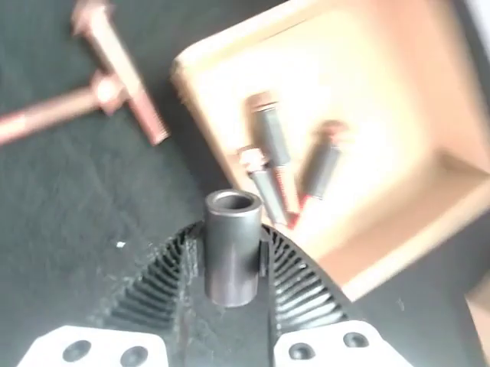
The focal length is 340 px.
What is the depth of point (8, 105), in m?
0.185
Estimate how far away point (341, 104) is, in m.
0.244
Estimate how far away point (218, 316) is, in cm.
23.9
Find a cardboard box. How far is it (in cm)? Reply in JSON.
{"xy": [360, 85], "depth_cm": 24.6}
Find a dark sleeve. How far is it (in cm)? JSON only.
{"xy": [232, 245], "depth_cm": 11.4}
